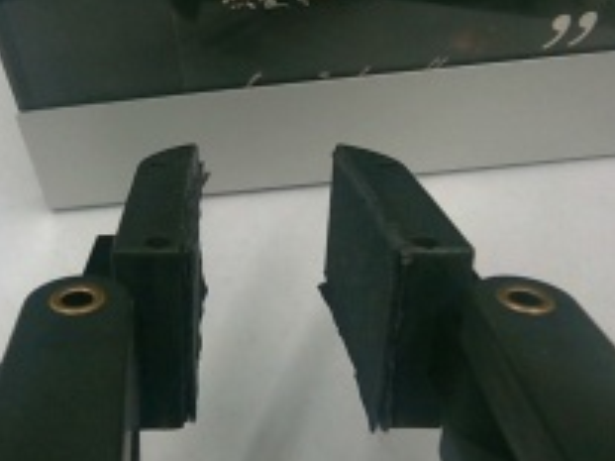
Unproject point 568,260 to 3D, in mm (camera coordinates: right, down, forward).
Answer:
(58, 7, 153)

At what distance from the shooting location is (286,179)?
0.528 ft

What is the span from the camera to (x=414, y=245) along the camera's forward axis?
83 millimetres

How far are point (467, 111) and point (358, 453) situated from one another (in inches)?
3.17

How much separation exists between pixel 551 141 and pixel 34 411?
0.14 meters

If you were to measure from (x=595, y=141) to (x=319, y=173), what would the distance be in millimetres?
67

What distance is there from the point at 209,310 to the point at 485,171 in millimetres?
77

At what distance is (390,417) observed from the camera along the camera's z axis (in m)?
0.09

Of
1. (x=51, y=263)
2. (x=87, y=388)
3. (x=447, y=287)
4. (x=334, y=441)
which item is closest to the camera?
(x=87, y=388)

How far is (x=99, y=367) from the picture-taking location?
62mm

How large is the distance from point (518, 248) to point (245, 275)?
6.3 cm

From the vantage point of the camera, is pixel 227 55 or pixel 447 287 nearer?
pixel 447 287

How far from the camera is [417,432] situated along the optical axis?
130mm

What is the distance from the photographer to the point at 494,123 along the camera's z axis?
6.24 inches

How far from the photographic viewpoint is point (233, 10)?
0.428ft

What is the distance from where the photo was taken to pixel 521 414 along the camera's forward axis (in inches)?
2.59

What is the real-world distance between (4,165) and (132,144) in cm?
4.7

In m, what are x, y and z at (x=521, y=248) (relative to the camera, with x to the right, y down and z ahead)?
(0.048, 0.004, 0.155)

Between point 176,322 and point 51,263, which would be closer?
point 176,322

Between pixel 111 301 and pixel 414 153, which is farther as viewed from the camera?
pixel 414 153

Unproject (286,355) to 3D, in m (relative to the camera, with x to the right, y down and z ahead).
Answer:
(-0.005, 0.027, 0.138)

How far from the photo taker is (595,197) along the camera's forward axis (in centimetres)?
16.3

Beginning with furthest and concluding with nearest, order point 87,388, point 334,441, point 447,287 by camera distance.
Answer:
1. point 334,441
2. point 447,287
3. point 87,388
